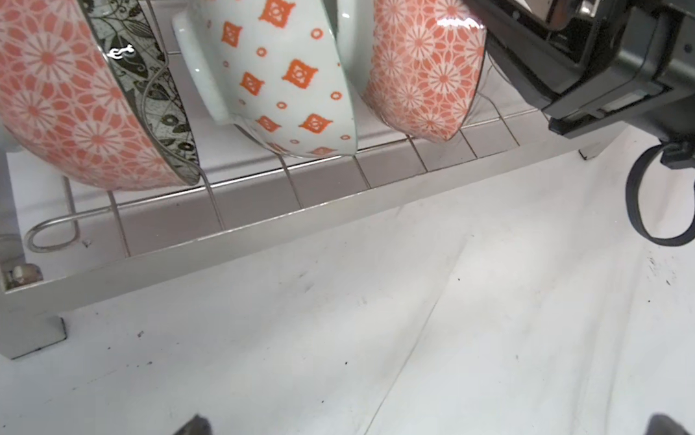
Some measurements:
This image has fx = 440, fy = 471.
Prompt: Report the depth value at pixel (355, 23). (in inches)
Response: About 7.6 inches.

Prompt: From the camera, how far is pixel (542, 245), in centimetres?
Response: About 30.0 centimetres.

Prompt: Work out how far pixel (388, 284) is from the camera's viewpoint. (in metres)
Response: About 0.267 metres.

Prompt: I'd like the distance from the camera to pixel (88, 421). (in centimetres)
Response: About 21.7 centimetres.

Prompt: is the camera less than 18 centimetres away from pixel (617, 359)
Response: No.

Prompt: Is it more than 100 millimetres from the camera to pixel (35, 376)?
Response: Yes.

